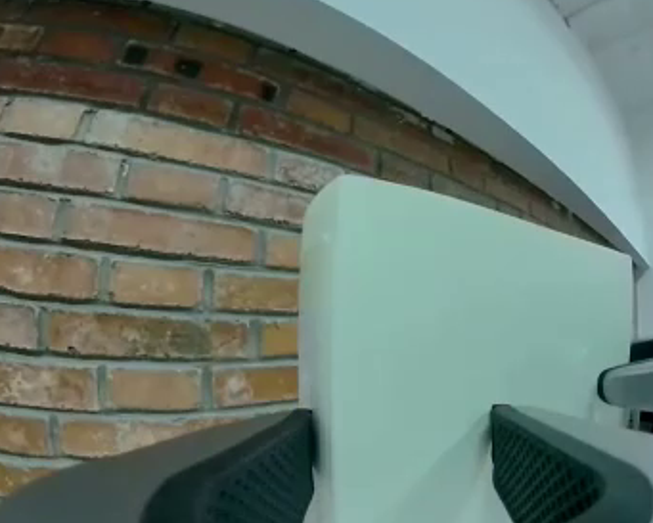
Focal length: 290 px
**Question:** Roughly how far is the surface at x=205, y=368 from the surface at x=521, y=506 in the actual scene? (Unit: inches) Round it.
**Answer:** Best guess: 14 inches.

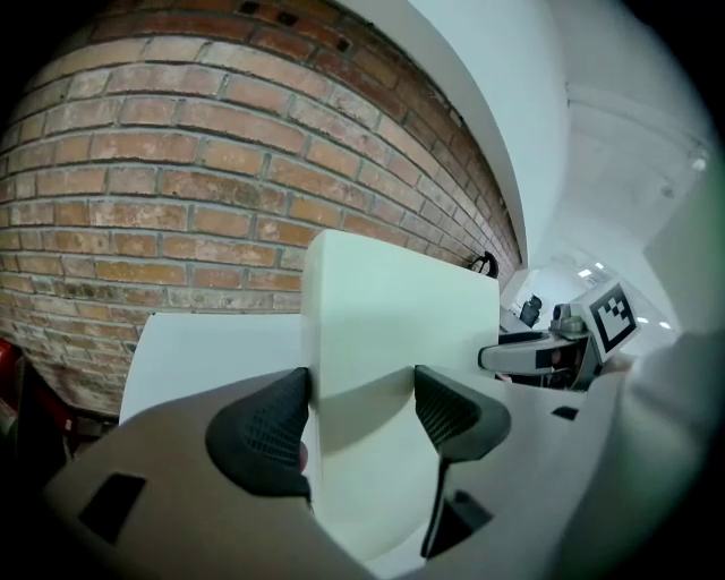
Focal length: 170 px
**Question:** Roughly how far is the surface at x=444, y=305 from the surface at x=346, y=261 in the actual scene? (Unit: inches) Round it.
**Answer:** Best guess: 3 inches.

